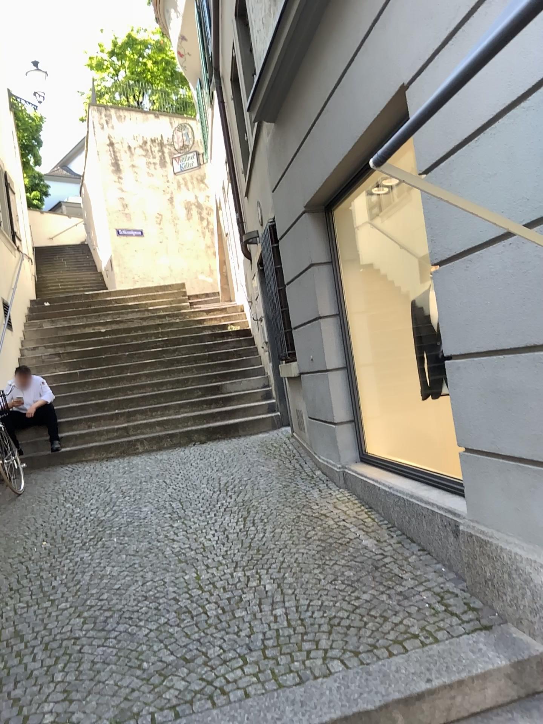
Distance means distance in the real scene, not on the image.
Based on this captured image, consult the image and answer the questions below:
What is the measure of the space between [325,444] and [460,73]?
4.07 metres

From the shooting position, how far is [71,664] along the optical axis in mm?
2516

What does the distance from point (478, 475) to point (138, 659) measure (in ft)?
5.22

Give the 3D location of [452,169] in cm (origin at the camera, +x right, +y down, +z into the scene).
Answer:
(71, -75, 238)

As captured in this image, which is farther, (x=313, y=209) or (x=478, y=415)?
(x=313, y=209)

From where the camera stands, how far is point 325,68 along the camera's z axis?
3.64 m

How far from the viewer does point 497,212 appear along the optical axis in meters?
2.11

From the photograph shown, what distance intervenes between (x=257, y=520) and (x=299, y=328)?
5.05 ft

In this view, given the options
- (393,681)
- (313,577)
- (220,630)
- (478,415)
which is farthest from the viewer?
(313,577)

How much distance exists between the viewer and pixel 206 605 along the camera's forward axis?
288cm

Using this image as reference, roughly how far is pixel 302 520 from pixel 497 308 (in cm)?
218

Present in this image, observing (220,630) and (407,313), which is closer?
(220,630)

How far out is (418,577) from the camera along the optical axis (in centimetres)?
287

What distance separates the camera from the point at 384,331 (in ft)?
15.1

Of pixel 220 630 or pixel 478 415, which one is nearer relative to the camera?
pixel 478 415

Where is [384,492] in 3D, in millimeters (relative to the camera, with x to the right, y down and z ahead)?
(668, 788, 3605)

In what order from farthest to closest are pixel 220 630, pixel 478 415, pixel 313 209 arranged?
pixel 313 209, pixel 220 630, pixel 478 415

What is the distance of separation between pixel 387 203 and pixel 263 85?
127 cm

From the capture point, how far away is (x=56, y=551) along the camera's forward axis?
3.96 m

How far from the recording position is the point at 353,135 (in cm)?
333

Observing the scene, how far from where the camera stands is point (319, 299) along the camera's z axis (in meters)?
4.53

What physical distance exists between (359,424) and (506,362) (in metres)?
2.35

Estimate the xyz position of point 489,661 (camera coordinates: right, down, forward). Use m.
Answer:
(0.77, 1.07, 2.14)
